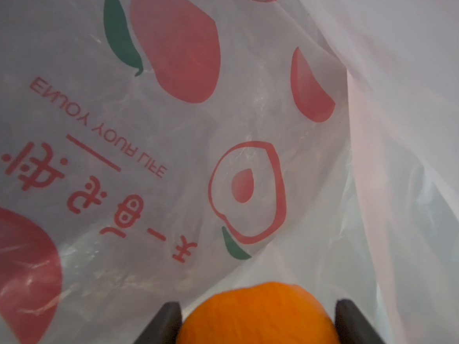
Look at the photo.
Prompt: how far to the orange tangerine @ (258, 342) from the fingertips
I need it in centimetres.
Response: I estimate 2.6 cm.

